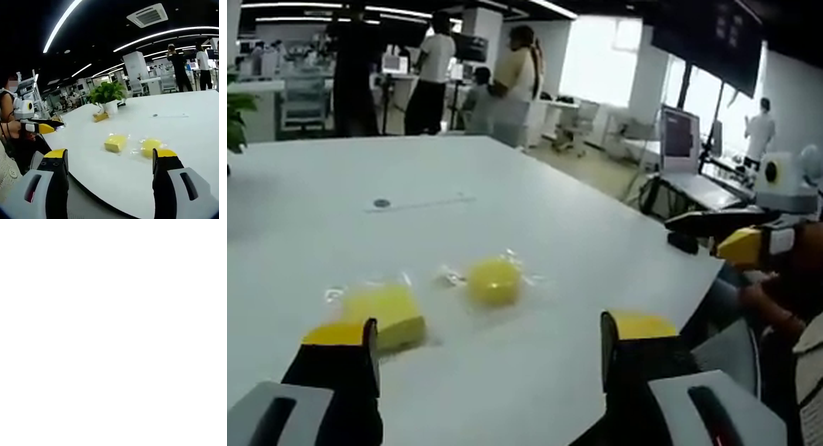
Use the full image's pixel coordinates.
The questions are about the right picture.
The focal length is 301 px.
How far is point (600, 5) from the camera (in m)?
4.615
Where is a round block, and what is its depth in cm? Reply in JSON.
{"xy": [494, 280], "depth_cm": 43.2}
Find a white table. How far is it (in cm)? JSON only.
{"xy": [241, 265], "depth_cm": 36.4}
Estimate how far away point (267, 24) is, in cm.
417.7
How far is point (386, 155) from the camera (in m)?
0.985
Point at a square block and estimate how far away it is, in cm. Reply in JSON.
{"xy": [385, 308], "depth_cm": 33.1}
